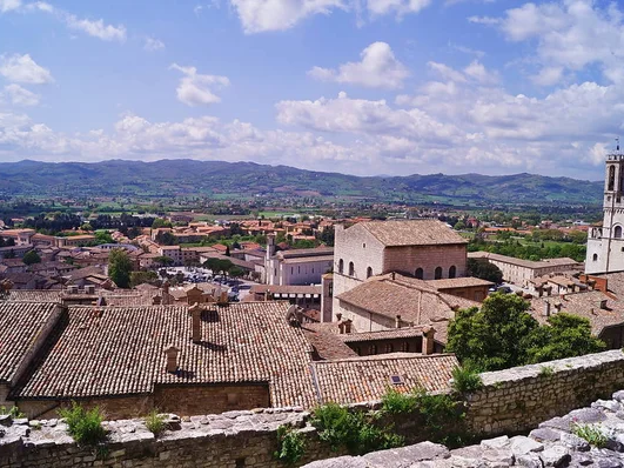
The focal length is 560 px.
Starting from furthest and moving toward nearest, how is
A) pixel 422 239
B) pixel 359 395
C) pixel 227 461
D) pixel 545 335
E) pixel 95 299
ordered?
pixel 422 239, pixel 95 299, pixel 545 335, pixel 359 395, pixel 227 461

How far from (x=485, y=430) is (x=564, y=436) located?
337 cm

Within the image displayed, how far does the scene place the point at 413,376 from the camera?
1353cm

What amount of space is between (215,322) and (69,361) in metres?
4.20

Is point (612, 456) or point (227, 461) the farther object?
point (227, 461)

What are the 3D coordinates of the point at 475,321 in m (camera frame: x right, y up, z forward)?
(5.66, -3.03, 19.39)

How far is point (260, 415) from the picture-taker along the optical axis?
7.98 meters

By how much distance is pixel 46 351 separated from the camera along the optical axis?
14666mm

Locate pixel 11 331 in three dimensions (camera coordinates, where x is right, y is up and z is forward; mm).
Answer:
(-7938, -2561, 14954)

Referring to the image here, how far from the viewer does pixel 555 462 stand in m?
5.05

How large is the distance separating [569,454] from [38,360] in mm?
12990

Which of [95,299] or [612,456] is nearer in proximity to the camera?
[612,456]

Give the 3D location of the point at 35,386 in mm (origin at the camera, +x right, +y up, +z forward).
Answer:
(-6447, -3556, 13222)

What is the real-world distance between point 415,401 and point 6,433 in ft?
17.8

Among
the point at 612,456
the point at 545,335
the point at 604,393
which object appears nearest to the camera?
the point at 612,456

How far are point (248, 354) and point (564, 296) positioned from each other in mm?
23196

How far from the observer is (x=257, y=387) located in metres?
13.9

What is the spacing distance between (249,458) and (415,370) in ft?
23.8

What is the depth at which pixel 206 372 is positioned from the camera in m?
14.1

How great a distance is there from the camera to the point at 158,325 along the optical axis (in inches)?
647

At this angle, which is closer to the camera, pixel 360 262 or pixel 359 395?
pixel 359 395

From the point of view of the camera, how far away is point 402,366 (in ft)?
45.7

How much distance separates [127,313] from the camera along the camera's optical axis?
16858mm
